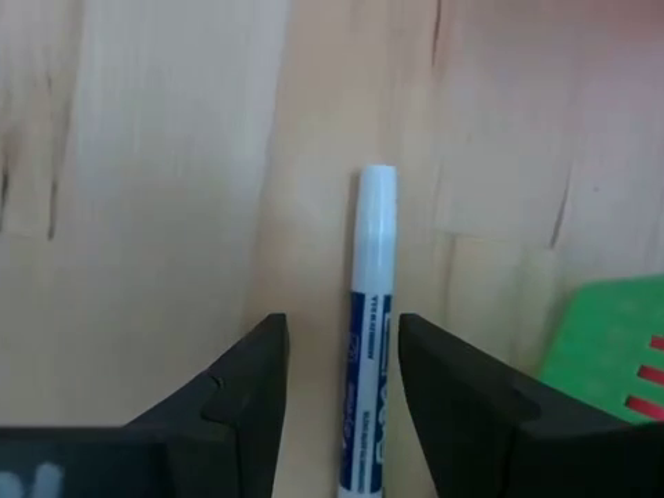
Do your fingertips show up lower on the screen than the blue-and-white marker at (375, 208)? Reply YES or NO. YES
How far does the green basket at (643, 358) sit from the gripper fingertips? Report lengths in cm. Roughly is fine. 7
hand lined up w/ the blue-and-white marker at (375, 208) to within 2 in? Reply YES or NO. YES
